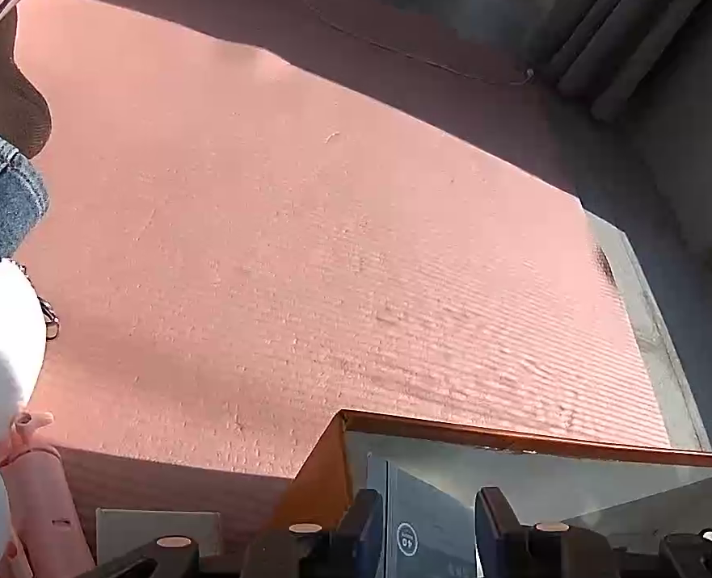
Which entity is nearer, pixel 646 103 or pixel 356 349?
pixel 356 349

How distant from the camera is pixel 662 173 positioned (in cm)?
96.4

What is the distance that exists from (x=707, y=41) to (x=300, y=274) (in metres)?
0.95

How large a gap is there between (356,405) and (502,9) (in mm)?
1417

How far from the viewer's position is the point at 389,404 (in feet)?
1.27

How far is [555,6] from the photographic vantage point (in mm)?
1037

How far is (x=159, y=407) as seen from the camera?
318 mm

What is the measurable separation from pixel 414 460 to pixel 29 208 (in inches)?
10.77

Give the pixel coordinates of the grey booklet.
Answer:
(432, 548)

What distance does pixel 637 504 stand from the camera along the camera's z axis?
0.32m

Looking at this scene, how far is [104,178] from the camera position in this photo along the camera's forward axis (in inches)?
16.66

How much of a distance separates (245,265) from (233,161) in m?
0.12

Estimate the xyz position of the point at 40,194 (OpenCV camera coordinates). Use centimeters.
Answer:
(-19.8, -6.3, 34.0)

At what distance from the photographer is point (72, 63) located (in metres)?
0.51

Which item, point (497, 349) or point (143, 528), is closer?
point (143, 528)

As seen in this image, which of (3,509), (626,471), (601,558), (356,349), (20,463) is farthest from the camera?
(356,349)

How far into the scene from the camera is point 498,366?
453 millimetres

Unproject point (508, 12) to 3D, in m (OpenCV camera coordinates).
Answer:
(0.381, -0.751, 1.465)
